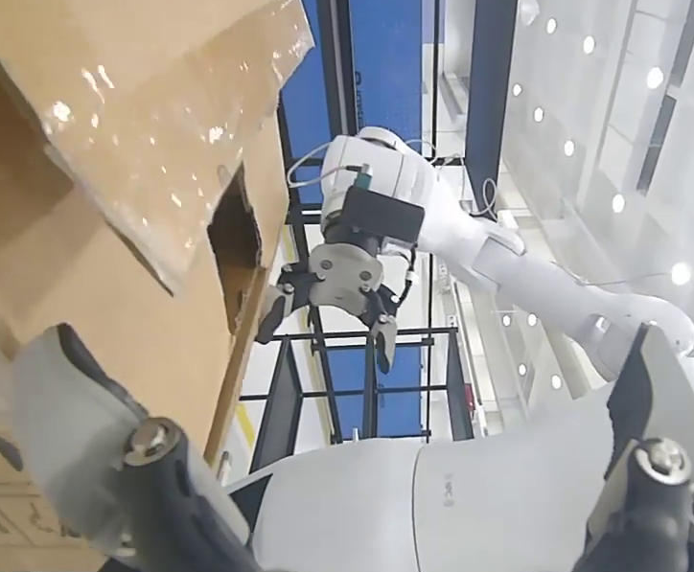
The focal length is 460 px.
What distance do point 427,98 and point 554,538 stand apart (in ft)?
10.210

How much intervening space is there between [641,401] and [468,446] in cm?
48.9

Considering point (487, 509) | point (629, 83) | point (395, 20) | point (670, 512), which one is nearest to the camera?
point (670, 512)

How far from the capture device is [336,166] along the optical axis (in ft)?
1.666

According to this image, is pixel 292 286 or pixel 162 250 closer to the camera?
pixel 162 250

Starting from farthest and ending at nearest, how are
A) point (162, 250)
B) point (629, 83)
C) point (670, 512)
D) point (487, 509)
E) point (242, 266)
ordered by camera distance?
point (629, 83) > point (487, 509) > point (242, 266) > point (162, 250) > point (670, 512)

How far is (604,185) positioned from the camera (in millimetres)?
5248

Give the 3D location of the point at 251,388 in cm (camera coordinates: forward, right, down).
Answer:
(259.0, -52.1, 56.5)

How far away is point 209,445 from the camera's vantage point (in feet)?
0.723

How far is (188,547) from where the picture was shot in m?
0.069

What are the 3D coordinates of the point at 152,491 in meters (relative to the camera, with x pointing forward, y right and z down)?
(0.074, -0.030, 0.032)

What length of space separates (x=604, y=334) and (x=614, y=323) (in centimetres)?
2.3

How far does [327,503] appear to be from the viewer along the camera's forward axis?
52.3cm

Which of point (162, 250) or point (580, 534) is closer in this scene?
point (162, 250)

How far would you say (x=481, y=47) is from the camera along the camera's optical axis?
0.993 meters

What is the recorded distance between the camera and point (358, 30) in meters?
2.850

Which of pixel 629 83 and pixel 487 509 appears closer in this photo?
pixel 487 509

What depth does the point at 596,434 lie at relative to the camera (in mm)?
451

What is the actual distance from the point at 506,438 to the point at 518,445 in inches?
0.86

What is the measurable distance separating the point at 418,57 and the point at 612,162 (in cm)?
344.1

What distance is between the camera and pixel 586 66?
16.822 feet

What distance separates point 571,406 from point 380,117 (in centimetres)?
294.0

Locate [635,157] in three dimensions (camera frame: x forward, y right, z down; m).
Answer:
(4.698, 3.162, -1.440)
